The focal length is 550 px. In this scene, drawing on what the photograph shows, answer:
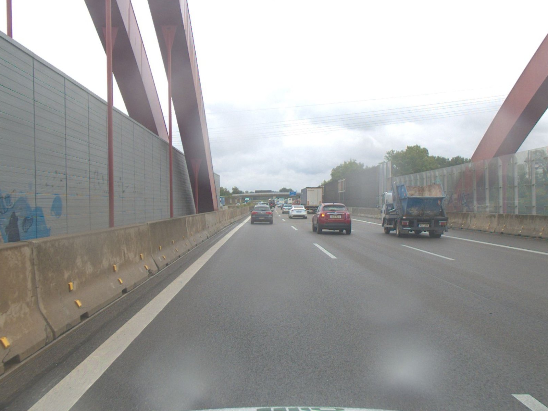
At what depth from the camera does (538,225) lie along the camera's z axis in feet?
84.7

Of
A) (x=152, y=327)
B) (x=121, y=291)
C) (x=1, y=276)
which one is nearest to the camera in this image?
(x=1, y=276)

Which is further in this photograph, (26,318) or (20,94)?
(20,94)

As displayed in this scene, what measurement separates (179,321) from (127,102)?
77.2 ft

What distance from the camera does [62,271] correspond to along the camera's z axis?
6.60 m

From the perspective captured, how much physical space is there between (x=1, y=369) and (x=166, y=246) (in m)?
9.02

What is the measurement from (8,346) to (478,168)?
120 ft

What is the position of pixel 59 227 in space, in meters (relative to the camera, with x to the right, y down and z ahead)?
(-5.31, 0.51, 13.62)

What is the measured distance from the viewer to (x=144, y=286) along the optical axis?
9.98 meters

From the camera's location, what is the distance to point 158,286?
33.4 feet

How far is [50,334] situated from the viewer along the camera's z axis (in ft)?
18.7

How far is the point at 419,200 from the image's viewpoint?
2557 cm

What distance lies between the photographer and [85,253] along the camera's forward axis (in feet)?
24.4

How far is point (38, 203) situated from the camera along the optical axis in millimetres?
12391

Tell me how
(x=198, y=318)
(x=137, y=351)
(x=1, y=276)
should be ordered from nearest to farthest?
(x=1, y=276), (x=137, y=351), (x=198, y=318)

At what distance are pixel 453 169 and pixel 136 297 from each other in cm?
3530

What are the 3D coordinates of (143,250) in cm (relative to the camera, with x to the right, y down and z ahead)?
(-260, 86, 1100)

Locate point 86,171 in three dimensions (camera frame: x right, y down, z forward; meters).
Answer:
(-5.42, -0.93, 15.96)

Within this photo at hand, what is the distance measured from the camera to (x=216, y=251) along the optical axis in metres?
17.8

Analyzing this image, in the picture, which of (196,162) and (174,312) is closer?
(174,312)

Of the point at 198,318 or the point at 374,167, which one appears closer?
the point at 198,318

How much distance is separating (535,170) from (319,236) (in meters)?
12.0

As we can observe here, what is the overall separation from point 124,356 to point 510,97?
31.7 m
